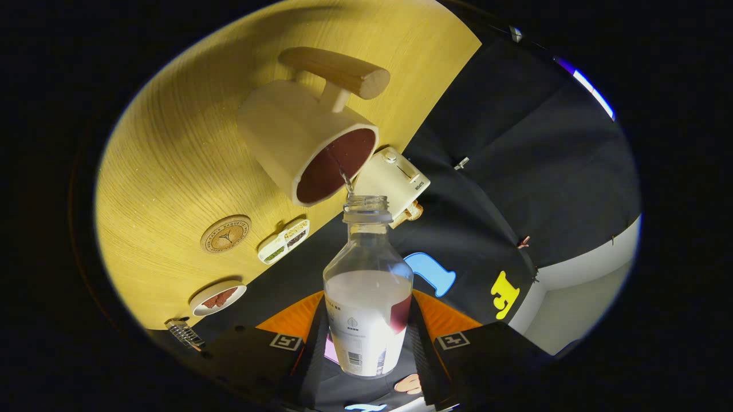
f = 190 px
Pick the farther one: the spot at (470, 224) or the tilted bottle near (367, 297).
the spot at (470, 224)

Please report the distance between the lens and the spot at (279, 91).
approx. 8.7 cm

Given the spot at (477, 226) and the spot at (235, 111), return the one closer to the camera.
the spot at (235, 111)

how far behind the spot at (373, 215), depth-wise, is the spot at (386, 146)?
approx. 39.3 cm

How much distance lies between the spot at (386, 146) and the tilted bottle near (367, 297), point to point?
approx. 48.7 cm

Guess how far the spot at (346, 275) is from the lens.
approx. 10.1 cm

